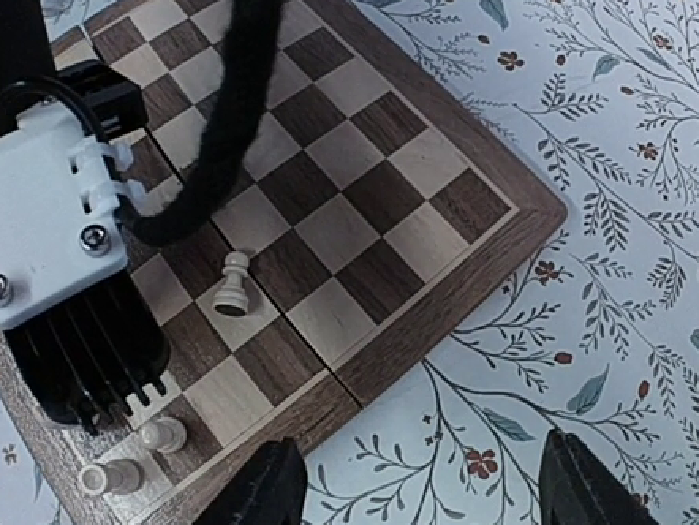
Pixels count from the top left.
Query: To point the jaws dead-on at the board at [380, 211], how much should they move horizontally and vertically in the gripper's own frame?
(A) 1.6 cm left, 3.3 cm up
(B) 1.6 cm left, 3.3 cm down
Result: B
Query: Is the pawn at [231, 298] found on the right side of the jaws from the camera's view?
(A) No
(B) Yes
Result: A
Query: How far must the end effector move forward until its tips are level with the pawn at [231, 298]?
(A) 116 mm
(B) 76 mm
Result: A
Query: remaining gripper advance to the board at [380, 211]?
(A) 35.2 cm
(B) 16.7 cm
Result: B
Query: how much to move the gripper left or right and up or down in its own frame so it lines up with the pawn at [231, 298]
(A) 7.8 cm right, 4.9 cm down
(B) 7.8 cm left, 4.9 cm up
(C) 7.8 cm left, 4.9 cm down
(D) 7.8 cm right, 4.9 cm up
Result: C
